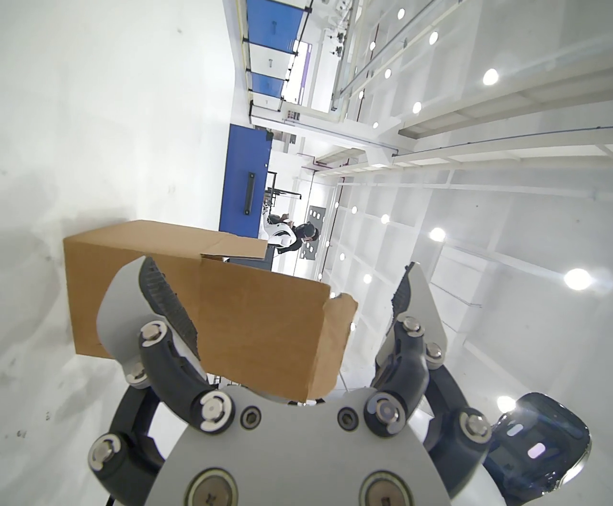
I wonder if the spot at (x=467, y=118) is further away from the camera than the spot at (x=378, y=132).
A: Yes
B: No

B

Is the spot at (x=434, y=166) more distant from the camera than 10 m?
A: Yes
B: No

B

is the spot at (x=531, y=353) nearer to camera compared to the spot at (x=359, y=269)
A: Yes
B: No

A

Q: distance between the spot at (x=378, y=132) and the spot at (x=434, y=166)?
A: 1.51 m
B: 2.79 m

A

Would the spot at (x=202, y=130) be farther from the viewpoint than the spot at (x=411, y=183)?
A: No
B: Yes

A

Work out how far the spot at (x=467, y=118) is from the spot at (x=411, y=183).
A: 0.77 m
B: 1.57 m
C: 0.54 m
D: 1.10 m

B

